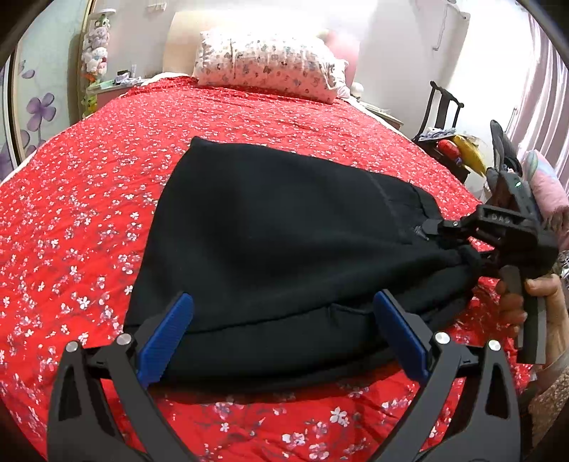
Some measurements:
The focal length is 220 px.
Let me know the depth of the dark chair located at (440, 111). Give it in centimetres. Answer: 128.5 cm.
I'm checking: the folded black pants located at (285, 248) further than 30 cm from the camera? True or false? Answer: False.
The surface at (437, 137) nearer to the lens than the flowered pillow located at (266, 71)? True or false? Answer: False.
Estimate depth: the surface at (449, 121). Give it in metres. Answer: 1.369 m.
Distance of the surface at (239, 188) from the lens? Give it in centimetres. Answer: 15.8 cm.
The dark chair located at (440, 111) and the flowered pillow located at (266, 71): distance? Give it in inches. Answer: 60.3 in.
